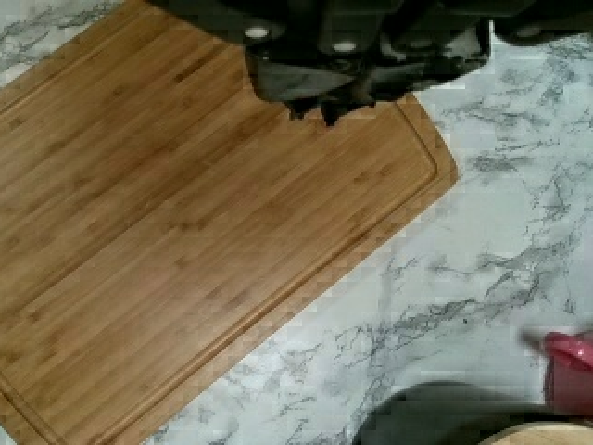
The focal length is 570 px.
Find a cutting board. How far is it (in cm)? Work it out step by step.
Position in the image: (165, 241)
Opposite edges: (52, 55), (262, 336)
Size in pixels = √((262 − 52)² + (336 − 55)²) = 351 px
Physical size ≈ 29.1 cm
Depth = focal length × physical size / size in pixels = 570 × 29.1 / 351 = 47.3 cm
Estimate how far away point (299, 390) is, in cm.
45.8
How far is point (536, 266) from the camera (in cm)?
47.3
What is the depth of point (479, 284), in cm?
47.0
